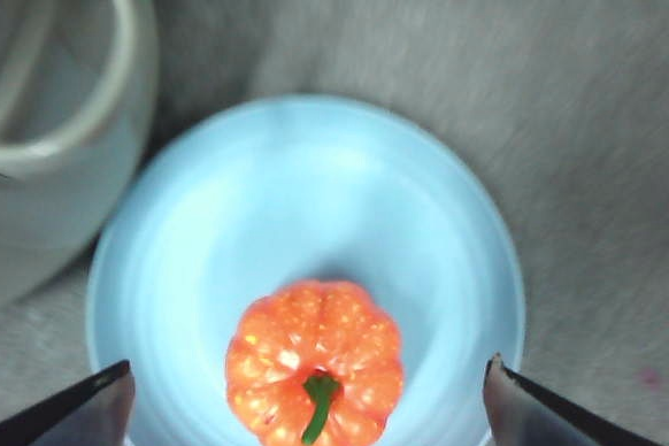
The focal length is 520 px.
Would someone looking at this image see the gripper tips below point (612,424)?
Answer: no
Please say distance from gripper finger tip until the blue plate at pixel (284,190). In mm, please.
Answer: 151mm
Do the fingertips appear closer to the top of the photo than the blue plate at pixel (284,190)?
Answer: no
